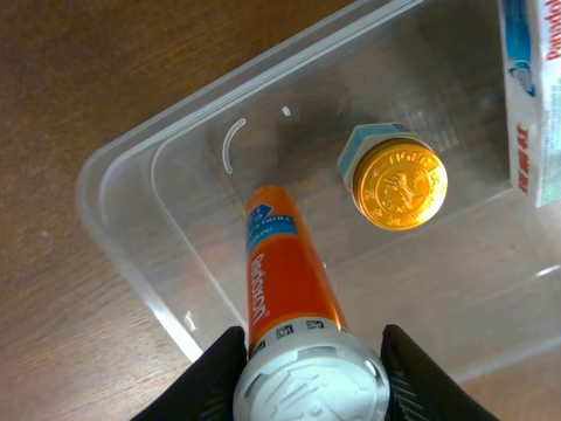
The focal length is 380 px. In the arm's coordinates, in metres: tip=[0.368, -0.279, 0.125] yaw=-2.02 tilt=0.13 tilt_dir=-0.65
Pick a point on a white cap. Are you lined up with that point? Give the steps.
White cap: pixel (312, 378)
Going straight down, the gripper lands at: (311, 195)
Offset right in the picture ≈ -0.001 m
Offset up in the picture ≈ 0.009 m (measured parallel to the ground, though from here the point appears below the landing spot)
Picture right, in the arm's axes = (cos(yaw), sin(yaw)) = (cos(-2.02), sin(-2.02)) = (-0.434, -0.901)
Picture up, in the arm's axes = (-sin(yaw), cos(yaw)) = (0.901, -0.434)
Move = offset right * picture right + offset up * picture up = -0.001 * (-0.434, -0.901) + 0.009 * (0.901, -0.434) = (0.009, -0.003) m
New position = tip + move = (0.368, -0.279) + (0.009, -0.003) = (0.377, -0.282) m
Distance to move = sqrt(0.009^2 + (-0.003)^2) = 0.009 m
Lined up (within 0.02 m)? 0.009 < 0.02, so yes
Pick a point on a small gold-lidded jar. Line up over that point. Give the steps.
Small gold-lidded jar: pixel (395, 173)
Going straight down, the gripper lands at: (311, 195)
Offset right in the picture ≈ 0.034 m
Offset up in the picture ≈ 0.026 m
Picture right, in the arm's axes = (cos(yaw), sin(yaw)) = (cos(-2.02), sin(-2.02)) = (-0.434, -0.901)
Picture up, in the arm's axes = (-sin(yaw), cos(yaw)) = (0.901, -0.434)
Move = offset right * picture right + offset up * picture up = 0.034 * (-0.434, -0.901) + 0.026 * (0.901, -0.434) = (0.009, -0.042) m
New position = tip + move = (0.368, -0.279) + (0.009, -0.042) = (0.377, -0.321) m
Distance to move = sqrt(0.009^2 + (-0.042)^2) = 0.043 m
Lined up to begin with (within 0.02 m)? 0.043 >= 0.02, so no
